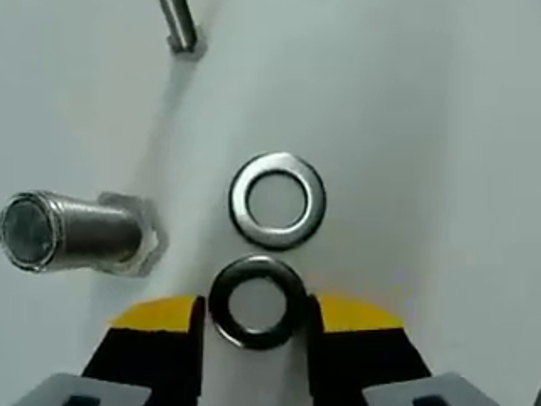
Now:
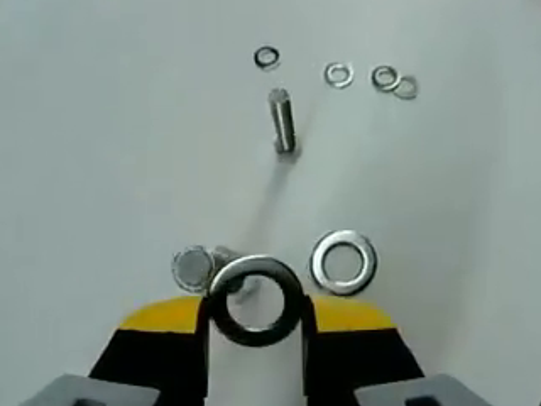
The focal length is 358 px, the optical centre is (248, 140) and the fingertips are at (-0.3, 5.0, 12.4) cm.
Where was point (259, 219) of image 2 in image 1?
[153, 143]
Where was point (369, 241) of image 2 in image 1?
[313, 169]
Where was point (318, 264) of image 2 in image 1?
[241, 201]
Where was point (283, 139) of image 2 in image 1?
[179, 34]
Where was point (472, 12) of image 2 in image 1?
out of view
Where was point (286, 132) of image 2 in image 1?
[182, 24]
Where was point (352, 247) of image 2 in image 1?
[289, 177]
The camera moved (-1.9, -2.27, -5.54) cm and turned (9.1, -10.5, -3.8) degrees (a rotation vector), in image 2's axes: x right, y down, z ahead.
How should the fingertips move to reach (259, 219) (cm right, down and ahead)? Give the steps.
In image 1: (153, 143)
Lens distortion: small
With the camera's turn undone = (153, 143) rotated by (-9.1, 10.5, 3.8) degrees = (218, 195)
Shift in x = 218 - 259 = -41 px
Pixels from centre = 218 - 248 = -30 px
Depth = (focal length · move right - pixels from centre · move ahead) / shift = (358 · (-1.9) - (-30) · (-5.54)) / (-41) = (-680.2 - 166.2) / (-41) = -846.4 / (-41) = 20.6 cm
Right of the camera = (x - centre x) · depth / focal length = (259 - 248) · 20.6 / 358 = 0.6 cm
Down from the camera = (y - centre y) · depth / focal length = (219 - 140) · 20.6 / 358 = 4.5 cm
From the fingertips = (right, down, depth) - fingertips = (0.6, 4.5, 20.6) - (-0.3, 5.0, 12.4) = (0.9, -0.5, 8.2) cm
Is that point where the fingertips would close? no
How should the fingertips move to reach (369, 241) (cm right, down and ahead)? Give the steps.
In image 1: (313, 169)
Lens distortion: too large to triangulate
Depth by eye ≈ 18.5 cm
Right of the camera ≈ 6.7 cm
Down from the camera ≈ 5.6 cm
From the fingertips = (right, down, depth) - fingertips = (6.7, 5.6, 18.5) - (-0.3, 5.0, 12.4) = (7.0, 0.6, 6.1) cm
Is that point where the fingertips would close? no
